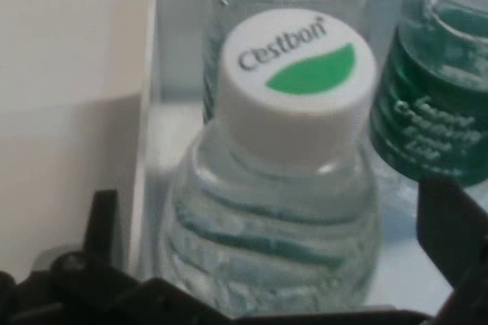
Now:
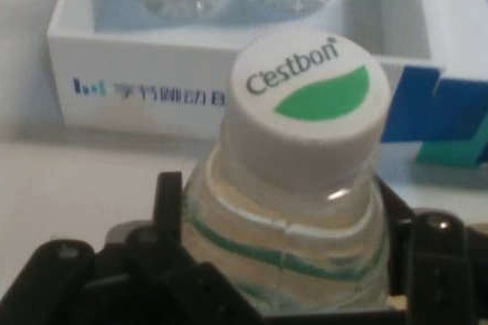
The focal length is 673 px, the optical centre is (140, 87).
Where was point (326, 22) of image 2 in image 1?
hidden
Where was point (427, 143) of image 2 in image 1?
out of view
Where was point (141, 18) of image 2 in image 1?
hidden
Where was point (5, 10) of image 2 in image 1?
[13, 245]
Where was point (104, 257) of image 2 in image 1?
on the gripper
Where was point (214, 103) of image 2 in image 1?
out of view
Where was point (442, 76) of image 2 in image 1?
out of view
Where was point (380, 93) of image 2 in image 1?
moved
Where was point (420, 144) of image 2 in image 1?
out of view
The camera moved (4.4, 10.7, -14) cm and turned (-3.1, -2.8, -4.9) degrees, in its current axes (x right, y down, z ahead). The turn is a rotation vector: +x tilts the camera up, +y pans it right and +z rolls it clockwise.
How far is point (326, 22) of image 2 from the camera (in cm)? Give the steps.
Match in image 1: hidden, so can't triangulate
Estimated depth ≈ 45.0 cm
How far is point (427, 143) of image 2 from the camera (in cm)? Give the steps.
Match in image 1: out of view, so can't triangulate
Estimated depth ≈ 36.5 cm
